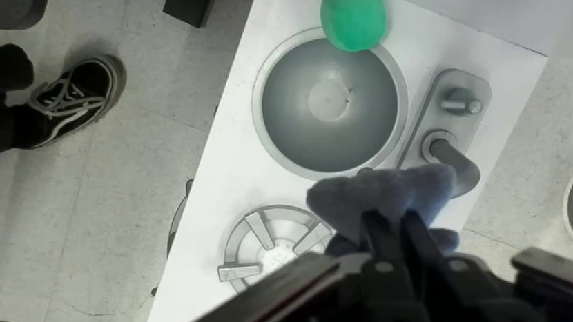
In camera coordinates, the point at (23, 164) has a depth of 103 centimetres.
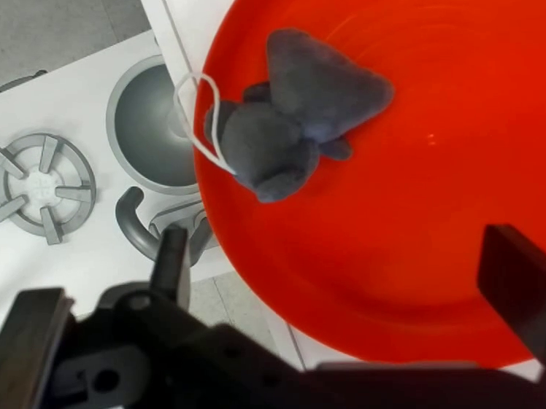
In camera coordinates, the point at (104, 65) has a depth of 60 centimetres.
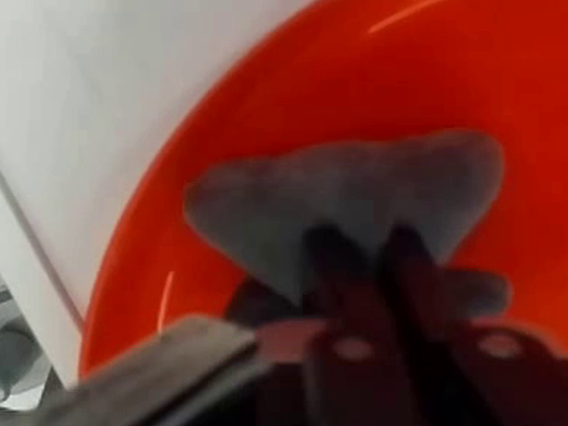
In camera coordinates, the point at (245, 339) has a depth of 13 centimetres.
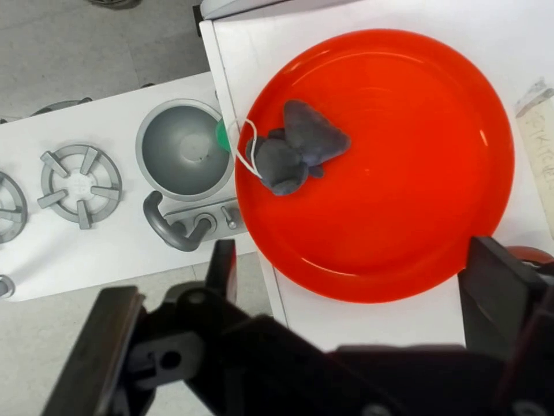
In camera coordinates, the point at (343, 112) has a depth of 29 centimetres.
